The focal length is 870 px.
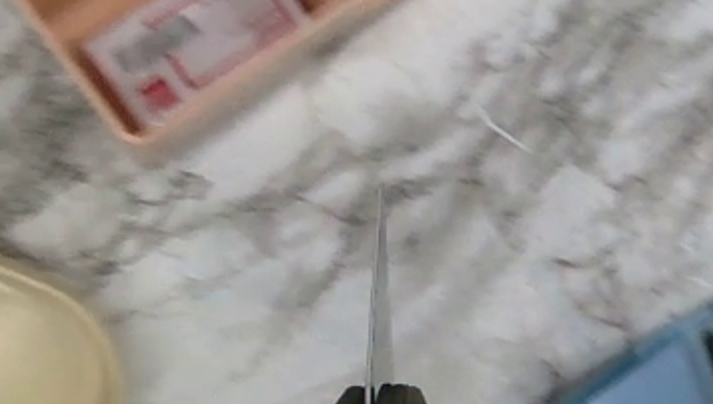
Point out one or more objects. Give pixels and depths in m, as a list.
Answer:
- thin card (379, 289): 0.330 m

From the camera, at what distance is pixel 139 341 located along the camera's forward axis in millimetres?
314

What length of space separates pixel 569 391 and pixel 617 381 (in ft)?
0.082

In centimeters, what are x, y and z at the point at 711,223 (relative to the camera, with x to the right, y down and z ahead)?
(15.2, 0.9, 36.1)

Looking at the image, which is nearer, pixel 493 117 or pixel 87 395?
pixel 87 395

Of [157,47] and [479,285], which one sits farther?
[479,285]

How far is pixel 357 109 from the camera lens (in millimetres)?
333

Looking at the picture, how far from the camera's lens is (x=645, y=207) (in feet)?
1.164

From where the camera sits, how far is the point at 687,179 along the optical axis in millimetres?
359

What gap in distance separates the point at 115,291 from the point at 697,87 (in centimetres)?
24.7

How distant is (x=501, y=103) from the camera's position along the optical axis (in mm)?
344

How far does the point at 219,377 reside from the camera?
0.319 metres

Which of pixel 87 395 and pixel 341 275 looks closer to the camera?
pixel 87 395

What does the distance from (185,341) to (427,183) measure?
0.356 feet

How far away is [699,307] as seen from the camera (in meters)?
0.358

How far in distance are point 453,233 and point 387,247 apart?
0.089 feet

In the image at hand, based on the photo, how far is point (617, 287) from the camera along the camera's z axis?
13.83 inches

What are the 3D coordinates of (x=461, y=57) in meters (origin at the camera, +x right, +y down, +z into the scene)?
(0.041, -0.055, 0.342)
